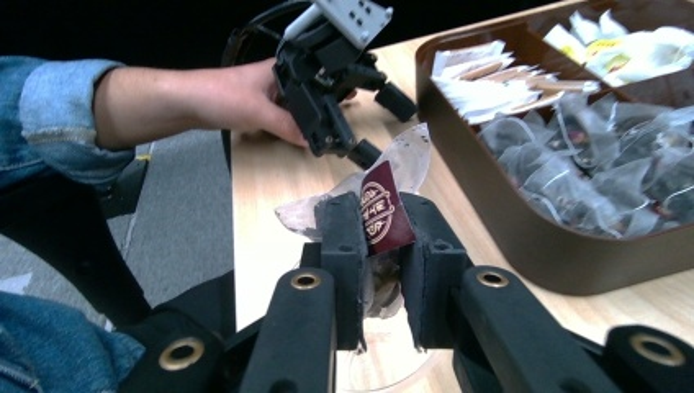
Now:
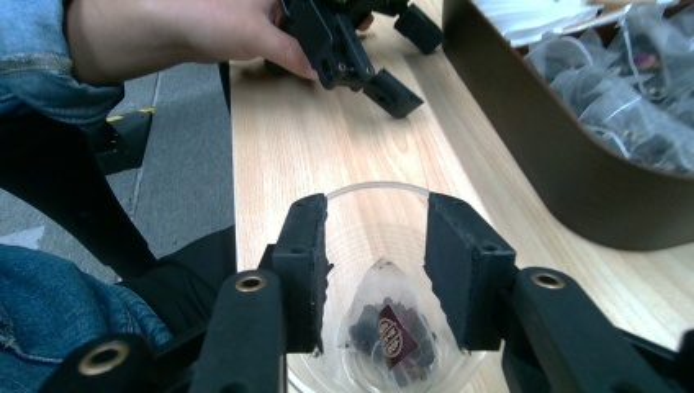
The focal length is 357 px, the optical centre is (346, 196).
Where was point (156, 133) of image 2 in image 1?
[151, 180]
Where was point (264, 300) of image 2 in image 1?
on the gripper
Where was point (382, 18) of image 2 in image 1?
[364, 92]
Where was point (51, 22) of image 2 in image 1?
[83, 101]
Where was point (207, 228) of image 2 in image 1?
[198, 274]
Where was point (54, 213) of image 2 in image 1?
[60, 264]
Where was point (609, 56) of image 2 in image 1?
[548, 133]
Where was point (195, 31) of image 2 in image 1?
[204, 107]
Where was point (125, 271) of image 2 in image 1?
[120, 318]
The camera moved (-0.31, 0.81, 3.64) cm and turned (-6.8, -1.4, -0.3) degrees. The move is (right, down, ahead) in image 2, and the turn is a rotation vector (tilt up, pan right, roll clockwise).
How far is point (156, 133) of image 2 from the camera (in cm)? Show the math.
In image 1: (151, 180)
Lens distortion: small
With the camera's turn undone = (151, 180) rotated by (6.8, 1.4, 0.3) degrees = (160, 137)
Disparity in x = 160 - 156 = 4 px, too small to triangulate
Estimated depth ≈ 140.0 cm
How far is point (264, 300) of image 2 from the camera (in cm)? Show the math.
In image 1: it moves with the camera, so can't triangulate
Estimated depth ≈ 6.3 cm
